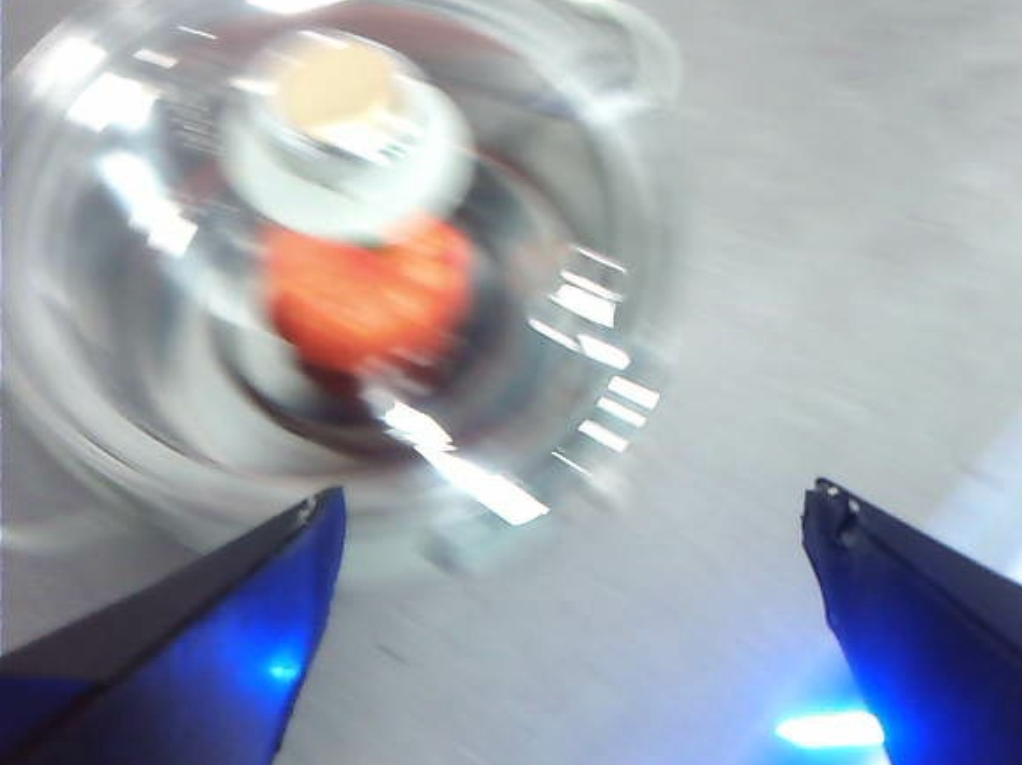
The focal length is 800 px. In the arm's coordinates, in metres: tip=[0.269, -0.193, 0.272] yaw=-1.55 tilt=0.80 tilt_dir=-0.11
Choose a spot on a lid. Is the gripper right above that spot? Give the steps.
Lid: pixel (336, 225)
Going straight down, the gripper lands at: (506, 646)
Offset right in the image: about -0.065 m
Offset up in the image: about 0.114 m
Image right, in the arm's axes = (cos(yaw), sin(yaw)) = (cos(-1.55), sin(-1.55)) = (0.021, -1.000)
Image up, in the arm's axes = (-sin(yaw), cos(yaw)) = (1.000, 0.021)
Move = offset right * image right + offset up * image up = -0.065 * (0.021, -1.000) + 0.114 * (1.000, 0.021) = (0.113, 0.067) m
New position = tip + move = (0.269, -0.193) + (0.113, 0.067) = (0.382, -0.126) m
Length of the move = sqrt(0.113^2 + 0.067^2) = 0.131 m
Lined up (within 0.02 m)? 0.131 >= 0.02, so no
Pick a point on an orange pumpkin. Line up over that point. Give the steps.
Orange pumpkin: pixel (368, 294)
Going straight down, the gripper lands at: (506, 646)
Offset right in the image: about -0.063 m
Offset up in the image: about 0.120 m
Image right, in the arm's axes = (cos(yaw), sin(yaw)) = (cos(-1.55), sin(-1.55)) = (0.021, -1.000)
Image up, in the arm's axes = (-sin(yaw), cos(yaw)) = (1.000, 0.021)
Move = offset right * image right + offset up * image up = -0.063 * (0.021, -1.000) + 0.120 * (1.000, 0.021) = (0.119, 0.066) m
New position = tip + move = (0.269, -0.193) + (0.119, 0.066) = (0.388, -0.127) m
Length of the move = sqrt(0.119^2 + 0.066^2) = 0.136 m
Lined up before moving (within 0.02 m)? 0.136 >= 0.02, so no
